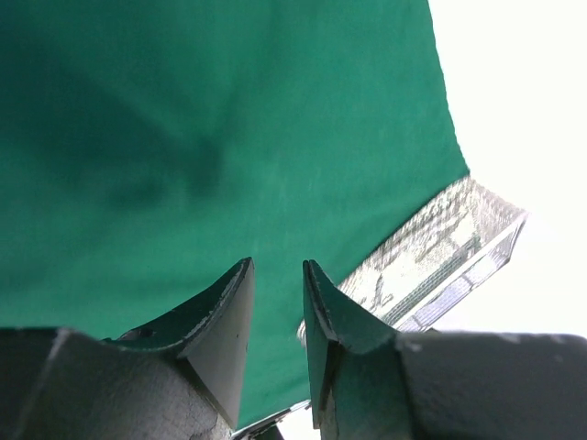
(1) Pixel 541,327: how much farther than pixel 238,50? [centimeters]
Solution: 72.3
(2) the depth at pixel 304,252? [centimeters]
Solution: 26.4
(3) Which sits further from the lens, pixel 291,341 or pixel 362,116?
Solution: pixel 291,341
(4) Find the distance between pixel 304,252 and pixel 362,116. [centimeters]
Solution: 11.3
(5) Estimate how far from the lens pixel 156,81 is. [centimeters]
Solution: 11.0
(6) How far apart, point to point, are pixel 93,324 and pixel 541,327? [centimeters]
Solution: 97.4
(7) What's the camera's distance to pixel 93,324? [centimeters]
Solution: 18.3
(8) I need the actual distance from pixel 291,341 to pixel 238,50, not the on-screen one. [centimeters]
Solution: 37.3
